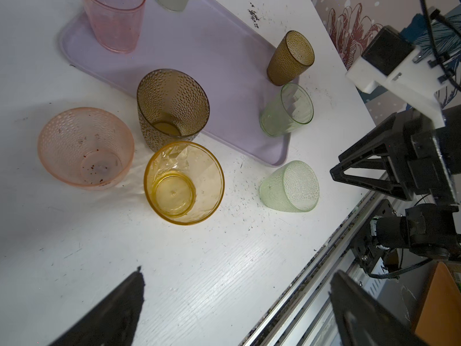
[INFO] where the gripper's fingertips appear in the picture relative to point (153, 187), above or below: below
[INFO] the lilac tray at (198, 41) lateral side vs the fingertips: left
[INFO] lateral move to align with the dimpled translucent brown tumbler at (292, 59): 10.8 centimetres right
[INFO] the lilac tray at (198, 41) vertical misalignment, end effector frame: 12.4 centimetres up
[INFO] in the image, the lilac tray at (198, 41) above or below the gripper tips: above
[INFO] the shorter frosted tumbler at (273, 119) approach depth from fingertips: 28.1 centimetres
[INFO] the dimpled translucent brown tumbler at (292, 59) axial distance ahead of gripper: 34.3 centimetres
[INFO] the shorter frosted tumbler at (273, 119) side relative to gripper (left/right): right
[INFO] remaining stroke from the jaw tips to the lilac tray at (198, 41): 36.8 centimetres
